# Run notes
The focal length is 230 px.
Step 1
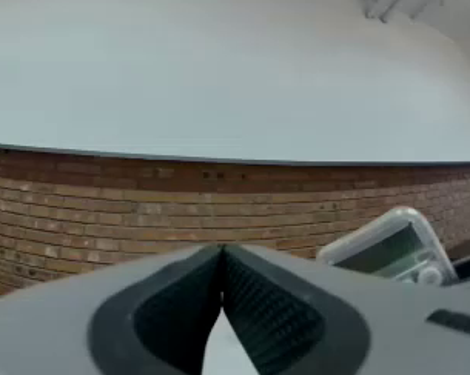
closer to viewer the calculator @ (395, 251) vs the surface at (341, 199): calculator @ (395, 251)
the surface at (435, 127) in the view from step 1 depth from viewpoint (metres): 1.48
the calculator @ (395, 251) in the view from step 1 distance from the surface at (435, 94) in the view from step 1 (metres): 2.30
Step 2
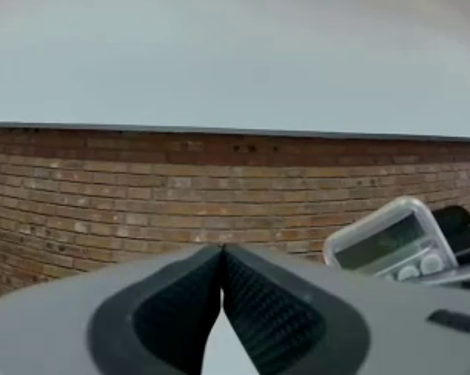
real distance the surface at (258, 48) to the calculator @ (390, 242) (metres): 1.07
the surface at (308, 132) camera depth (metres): 1.00
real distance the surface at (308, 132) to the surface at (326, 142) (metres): 0.19
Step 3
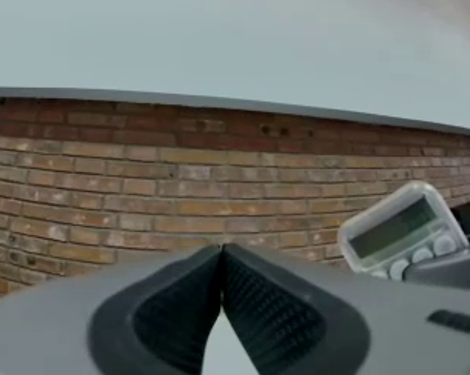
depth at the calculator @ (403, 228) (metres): 0.17
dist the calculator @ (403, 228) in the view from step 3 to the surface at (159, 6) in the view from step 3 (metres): 0.92
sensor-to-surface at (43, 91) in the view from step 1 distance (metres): 0.84
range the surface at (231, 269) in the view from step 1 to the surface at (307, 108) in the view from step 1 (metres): 1.23
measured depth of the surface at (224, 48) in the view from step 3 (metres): 0.68
